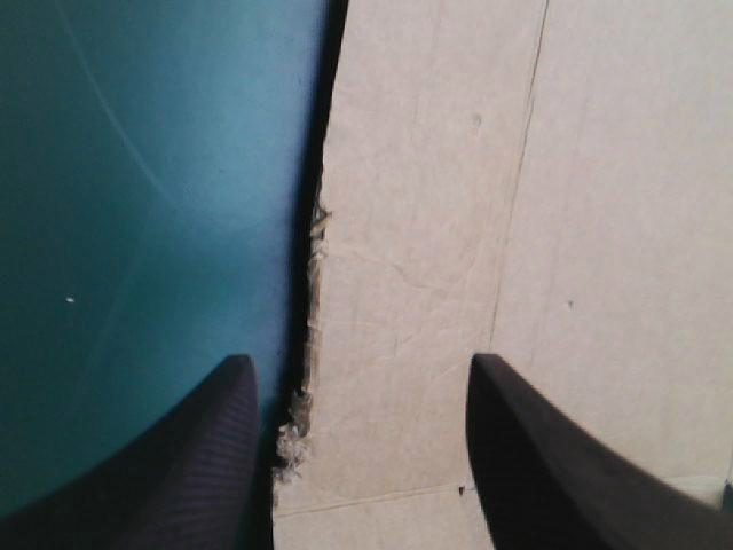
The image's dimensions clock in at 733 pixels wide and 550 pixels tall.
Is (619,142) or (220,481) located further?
(619,142)

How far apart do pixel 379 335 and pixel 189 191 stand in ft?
0.316

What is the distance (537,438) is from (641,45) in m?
0.255

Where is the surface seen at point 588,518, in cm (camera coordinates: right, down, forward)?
(2.5, 3.0, 6.4)

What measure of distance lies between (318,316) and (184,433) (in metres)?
0.138

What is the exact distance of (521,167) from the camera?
261mm

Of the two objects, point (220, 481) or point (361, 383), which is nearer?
point (220, 481)

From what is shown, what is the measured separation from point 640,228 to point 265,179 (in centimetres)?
19.1

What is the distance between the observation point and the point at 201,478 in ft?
0.270

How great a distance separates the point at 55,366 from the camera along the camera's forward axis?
20.3 cm

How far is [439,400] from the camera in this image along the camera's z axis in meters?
0.255

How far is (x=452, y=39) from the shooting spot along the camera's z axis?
0.800 feet

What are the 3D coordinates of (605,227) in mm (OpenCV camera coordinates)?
(119, -10, 280)

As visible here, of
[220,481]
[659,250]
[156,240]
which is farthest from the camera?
[659,250]

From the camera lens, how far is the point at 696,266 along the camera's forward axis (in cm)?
30.2

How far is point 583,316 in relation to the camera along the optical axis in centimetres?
28.1

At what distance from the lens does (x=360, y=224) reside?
236 millimetres

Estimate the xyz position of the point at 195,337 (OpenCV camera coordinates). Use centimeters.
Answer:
(-6.4, 3.5, 21.9)

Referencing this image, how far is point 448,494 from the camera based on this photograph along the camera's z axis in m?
0.263

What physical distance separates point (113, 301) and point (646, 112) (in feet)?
0.843

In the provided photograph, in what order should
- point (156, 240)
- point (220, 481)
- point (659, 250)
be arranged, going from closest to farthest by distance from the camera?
point (220, 481), point (156, 240), point (659, 250)

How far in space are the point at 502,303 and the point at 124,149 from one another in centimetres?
17.3
